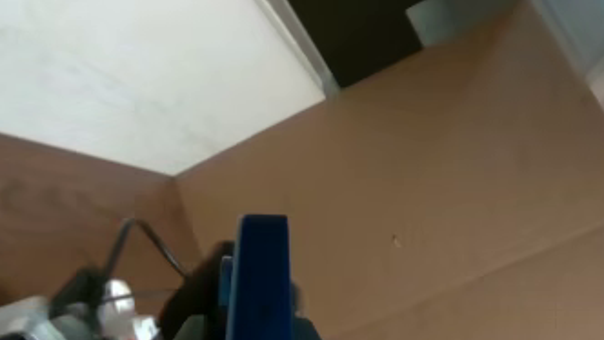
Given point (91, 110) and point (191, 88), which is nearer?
point (91, 110)

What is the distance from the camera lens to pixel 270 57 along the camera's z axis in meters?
0.849

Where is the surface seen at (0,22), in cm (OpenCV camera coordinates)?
(-27.5, -13.4, 51.1)

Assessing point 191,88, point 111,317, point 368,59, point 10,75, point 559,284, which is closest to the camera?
point 10,75

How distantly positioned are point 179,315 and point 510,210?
79.8 cm

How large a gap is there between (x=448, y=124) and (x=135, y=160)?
0.559 meters

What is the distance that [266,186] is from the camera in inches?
45.36

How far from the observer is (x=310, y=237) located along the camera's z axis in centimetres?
111.4

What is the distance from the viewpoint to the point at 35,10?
1.689 ft

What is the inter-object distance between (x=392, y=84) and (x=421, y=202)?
0.732ft

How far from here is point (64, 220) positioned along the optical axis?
77.0 centimetres

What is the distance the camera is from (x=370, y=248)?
1.083 m

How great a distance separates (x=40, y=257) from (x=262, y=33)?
1.282ft

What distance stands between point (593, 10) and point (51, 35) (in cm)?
334.1

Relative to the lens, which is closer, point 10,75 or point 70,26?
point 70,26

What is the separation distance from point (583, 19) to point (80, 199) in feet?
10.401

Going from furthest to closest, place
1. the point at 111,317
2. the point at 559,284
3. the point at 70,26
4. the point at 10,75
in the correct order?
1. the point at 559,284
2. the point at 111,317
3. the point at 10,75
4. the point at 70,26

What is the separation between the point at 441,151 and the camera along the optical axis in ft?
3.503

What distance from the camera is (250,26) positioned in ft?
2.387

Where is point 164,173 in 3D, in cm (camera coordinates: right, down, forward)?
(-27.9, 0.7, 117.8)

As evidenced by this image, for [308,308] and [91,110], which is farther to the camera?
[308,308]

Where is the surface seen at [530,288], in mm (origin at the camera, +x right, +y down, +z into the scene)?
(370, 192, 1008)

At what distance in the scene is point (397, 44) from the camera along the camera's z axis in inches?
42.51
